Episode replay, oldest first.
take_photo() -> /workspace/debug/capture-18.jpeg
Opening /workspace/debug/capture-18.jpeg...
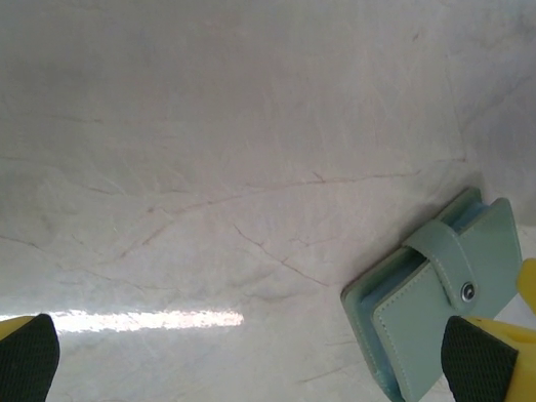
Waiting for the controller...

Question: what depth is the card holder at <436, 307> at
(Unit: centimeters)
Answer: 20.8 centimeters

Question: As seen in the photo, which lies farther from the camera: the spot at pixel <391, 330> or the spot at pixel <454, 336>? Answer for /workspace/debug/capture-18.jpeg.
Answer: The spot at pixel <391, 330>

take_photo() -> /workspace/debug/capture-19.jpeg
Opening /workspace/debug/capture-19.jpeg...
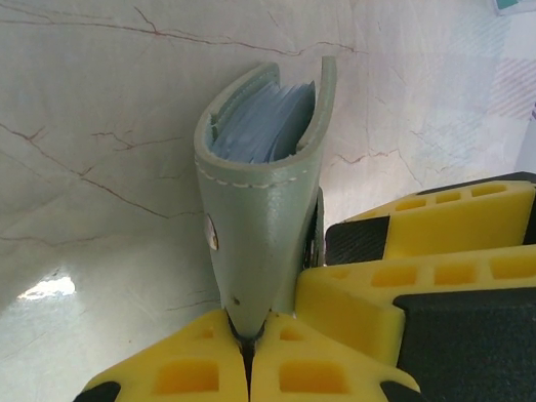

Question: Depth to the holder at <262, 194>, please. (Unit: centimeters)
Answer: 7.3 centimeters

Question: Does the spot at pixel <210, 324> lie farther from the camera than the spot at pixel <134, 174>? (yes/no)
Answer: No

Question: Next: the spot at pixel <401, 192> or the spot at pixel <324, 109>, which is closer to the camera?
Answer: The spot at pixel <324, 109>

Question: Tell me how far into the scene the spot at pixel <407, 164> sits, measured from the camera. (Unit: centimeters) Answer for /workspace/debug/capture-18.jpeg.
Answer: 20.3 centimeters

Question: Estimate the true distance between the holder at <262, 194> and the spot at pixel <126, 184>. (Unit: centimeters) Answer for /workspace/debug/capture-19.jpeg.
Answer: 4.7 centimeters

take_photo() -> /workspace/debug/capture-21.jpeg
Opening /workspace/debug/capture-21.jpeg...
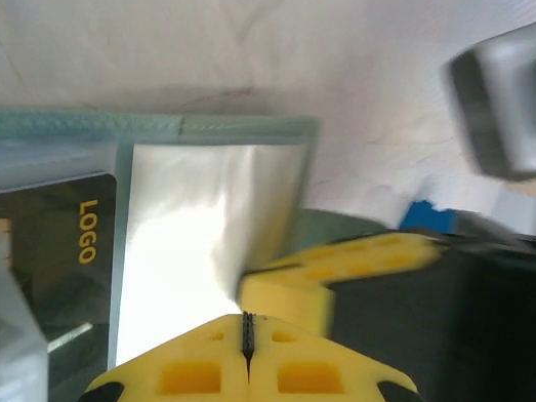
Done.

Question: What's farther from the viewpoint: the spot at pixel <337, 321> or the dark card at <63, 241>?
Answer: The spot at pixel <337, 321>

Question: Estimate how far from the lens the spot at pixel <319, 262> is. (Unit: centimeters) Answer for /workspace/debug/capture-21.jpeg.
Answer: 13.9 centimeters

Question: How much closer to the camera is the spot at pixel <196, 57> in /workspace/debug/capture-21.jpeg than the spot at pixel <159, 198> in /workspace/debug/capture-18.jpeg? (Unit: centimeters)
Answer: 3.6 centimeters

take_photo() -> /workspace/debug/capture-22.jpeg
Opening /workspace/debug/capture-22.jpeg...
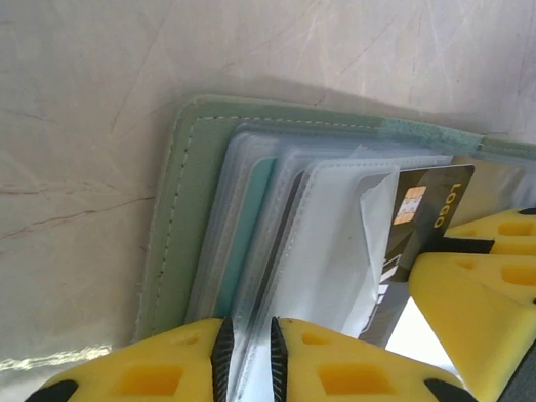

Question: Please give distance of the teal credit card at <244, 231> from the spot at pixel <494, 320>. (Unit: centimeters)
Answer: 6.9 centimeters

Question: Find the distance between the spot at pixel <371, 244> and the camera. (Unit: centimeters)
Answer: 10.7 centimeters

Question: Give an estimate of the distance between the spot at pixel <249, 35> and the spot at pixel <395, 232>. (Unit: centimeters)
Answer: 6.6 centimeters

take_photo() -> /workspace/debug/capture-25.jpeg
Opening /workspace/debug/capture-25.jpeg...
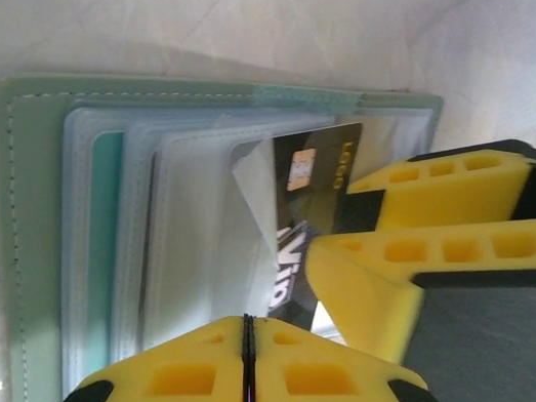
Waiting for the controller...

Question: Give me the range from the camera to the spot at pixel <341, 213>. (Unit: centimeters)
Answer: 13.6 centimeters

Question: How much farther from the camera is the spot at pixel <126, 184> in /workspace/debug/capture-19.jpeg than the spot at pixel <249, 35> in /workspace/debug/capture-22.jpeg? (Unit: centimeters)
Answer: 2.9 centimeters

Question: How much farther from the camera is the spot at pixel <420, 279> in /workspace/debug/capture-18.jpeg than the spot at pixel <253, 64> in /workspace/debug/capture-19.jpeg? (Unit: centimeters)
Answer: 7.4 centimeters

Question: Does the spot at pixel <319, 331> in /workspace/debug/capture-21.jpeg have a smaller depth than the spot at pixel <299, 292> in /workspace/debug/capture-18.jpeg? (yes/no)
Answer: Yes

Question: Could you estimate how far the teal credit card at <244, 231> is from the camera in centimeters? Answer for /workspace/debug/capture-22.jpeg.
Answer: 8.3 centimeters

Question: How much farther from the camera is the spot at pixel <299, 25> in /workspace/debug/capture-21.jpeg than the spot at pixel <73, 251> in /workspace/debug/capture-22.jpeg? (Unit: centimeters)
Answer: 5.8 centimeters

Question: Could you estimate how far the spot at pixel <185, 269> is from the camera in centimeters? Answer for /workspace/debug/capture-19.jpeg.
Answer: 12.8 centimeters

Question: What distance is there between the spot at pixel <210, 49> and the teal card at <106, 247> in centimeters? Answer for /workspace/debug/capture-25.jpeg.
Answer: 5.2 centimeters

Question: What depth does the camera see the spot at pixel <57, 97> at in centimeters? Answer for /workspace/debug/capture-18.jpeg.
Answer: 11.9 centimeters

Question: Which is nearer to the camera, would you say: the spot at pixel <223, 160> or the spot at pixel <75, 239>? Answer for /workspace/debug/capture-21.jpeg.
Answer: The spot at pixel <75, 239>

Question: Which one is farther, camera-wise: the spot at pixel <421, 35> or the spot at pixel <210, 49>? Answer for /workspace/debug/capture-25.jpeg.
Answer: The spot at pixel <421, 35>

